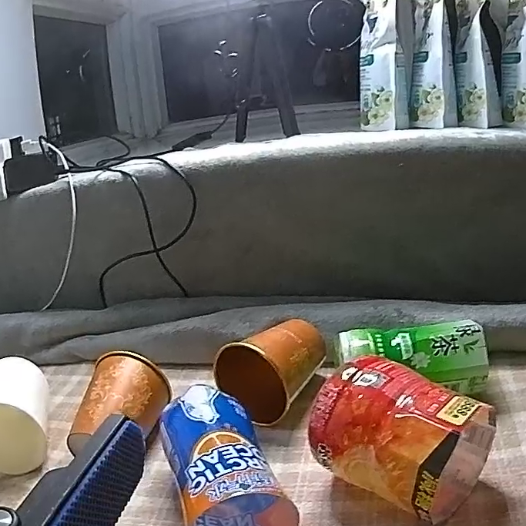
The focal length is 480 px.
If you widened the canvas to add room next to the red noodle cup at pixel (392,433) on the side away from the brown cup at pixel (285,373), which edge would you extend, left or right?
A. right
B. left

A

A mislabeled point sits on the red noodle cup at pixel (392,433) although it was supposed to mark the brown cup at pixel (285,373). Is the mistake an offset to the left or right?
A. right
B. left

A

